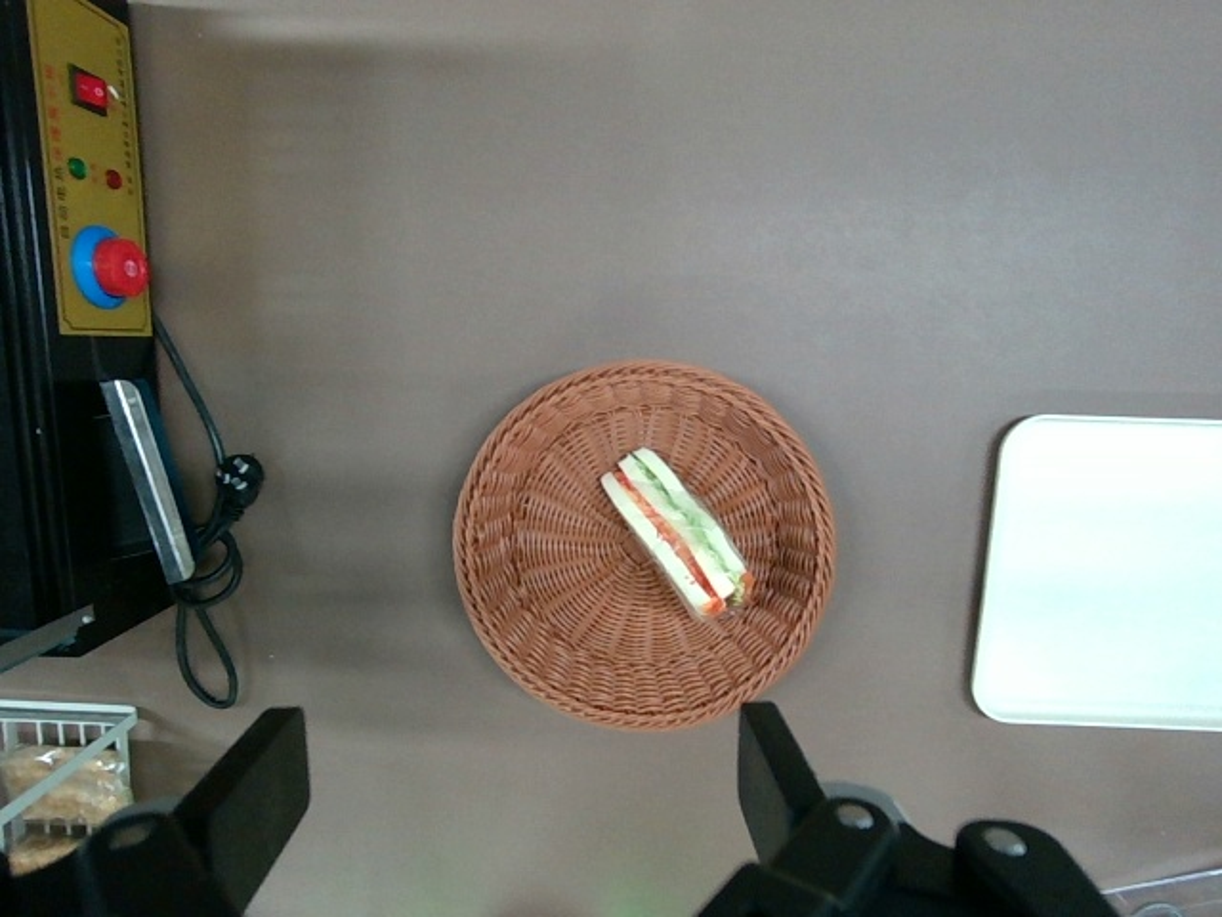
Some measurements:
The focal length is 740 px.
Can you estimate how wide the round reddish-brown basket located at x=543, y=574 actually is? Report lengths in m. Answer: approximately 0.292 m
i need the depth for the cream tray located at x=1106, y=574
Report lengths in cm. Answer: approximately 61.4 cm
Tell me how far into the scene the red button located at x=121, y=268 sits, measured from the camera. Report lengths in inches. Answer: approximately 21.7 in
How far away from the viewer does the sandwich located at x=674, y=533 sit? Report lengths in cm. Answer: approximately 52.8 cm
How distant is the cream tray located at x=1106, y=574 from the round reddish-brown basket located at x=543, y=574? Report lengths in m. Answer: approximately 0.470 m
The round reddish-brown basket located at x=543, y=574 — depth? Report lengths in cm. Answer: approximately 62.0 cm
